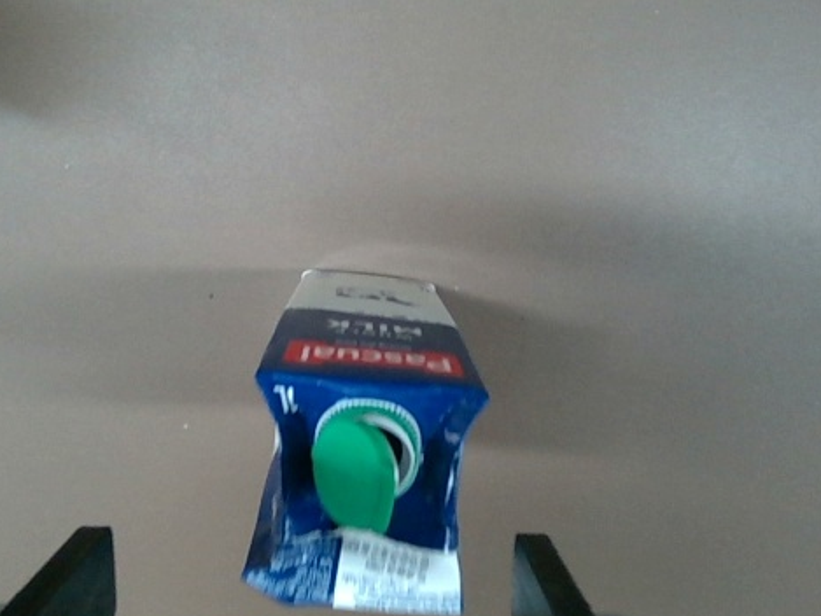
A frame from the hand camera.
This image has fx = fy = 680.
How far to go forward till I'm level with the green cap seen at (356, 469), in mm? 24
